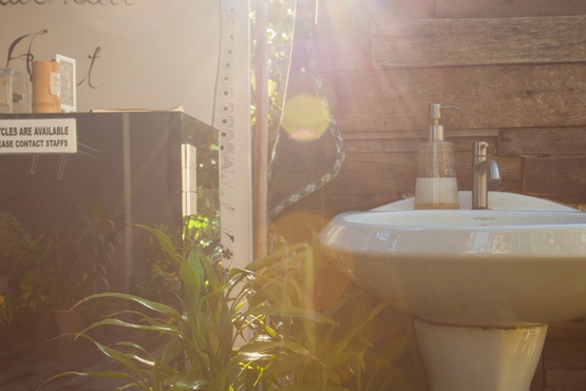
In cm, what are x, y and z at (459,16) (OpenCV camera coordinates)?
(42, -45, 162)

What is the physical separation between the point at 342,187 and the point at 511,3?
613 mm

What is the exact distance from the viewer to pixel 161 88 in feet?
9.32

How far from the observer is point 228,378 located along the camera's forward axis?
122 centimetres

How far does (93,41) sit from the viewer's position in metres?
2.88

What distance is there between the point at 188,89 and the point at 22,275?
122 centimetres

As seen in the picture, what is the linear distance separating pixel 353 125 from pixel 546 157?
479mm

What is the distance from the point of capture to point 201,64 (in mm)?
2791

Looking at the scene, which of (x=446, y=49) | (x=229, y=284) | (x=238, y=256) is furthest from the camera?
(x=238, y=256)

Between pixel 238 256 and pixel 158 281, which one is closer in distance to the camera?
pixel 158 281

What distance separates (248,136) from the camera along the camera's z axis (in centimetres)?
273

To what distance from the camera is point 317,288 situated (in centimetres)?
162

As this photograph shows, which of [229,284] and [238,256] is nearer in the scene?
[229,284]

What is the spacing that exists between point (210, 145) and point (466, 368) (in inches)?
51.0

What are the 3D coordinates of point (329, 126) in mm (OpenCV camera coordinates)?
(91, -169, 1599)

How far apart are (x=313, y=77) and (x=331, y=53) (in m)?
0.09

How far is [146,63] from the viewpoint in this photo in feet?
9.35

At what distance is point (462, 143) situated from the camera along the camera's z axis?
1.61 metres

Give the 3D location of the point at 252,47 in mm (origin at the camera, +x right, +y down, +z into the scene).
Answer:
(-177, -652, 2881)

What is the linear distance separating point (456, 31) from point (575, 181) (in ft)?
1.54

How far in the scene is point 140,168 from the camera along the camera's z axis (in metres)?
1.83

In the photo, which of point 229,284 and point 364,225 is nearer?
point 364,225

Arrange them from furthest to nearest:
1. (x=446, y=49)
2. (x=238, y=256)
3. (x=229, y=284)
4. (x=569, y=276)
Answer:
(x=238, y=256) > (x=446, y=49) > (x=229, y=284) > (x=569, y=276)
